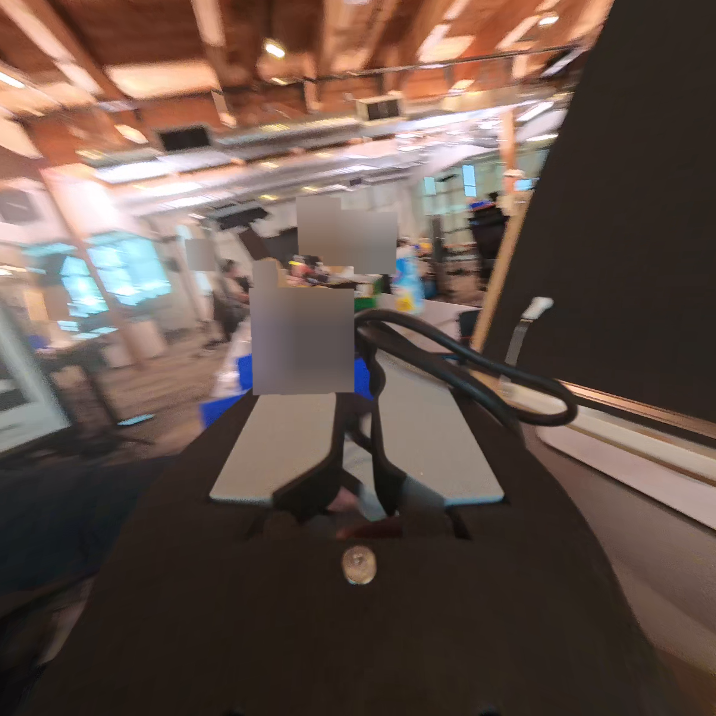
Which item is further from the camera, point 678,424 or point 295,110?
point 295,110

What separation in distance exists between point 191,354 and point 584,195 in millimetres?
5471

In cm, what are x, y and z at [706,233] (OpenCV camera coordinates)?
(22.8, -8.1, 19.6)

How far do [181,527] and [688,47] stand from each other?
16.92 inches

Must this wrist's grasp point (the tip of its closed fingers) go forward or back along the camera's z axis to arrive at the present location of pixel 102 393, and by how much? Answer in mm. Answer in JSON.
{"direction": "forward", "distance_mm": 2420}

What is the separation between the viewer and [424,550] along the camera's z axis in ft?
0.170

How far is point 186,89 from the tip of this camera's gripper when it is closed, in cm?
551.2

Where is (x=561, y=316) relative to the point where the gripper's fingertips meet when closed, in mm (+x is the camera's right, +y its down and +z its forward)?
(180, -22, 113)

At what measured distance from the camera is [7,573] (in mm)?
307

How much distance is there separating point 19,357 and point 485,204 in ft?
18.368

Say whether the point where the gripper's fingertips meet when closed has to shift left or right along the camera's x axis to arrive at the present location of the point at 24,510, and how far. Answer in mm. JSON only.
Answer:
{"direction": "left", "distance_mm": 357}

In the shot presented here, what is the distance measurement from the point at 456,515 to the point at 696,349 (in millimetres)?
235

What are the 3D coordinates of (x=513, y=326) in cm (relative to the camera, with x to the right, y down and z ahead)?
(15.8, -3.2, 30.5)

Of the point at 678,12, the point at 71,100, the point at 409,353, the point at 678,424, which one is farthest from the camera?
the point at 71,100

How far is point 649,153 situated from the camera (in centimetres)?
23.4

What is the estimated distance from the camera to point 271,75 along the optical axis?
4022mm

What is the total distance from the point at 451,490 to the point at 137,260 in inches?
243.88

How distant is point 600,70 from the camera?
0.287m

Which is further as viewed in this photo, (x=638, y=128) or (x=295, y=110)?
(x=295, y=110)

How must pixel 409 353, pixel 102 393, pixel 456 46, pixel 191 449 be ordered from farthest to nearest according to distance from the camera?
pixel 456 46 → pixel 102 393 → pixel 409 353 → pixel 191 449

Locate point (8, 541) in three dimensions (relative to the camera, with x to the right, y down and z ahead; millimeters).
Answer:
(-359, 188, 308)

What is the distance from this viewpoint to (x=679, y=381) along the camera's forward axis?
19.4 centimetres

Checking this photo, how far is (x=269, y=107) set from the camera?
441.3cm

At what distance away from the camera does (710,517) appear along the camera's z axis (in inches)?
8.76

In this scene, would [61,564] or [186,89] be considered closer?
[61,564]

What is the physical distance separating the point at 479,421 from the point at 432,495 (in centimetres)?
2.8

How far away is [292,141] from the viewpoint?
167.39 inches
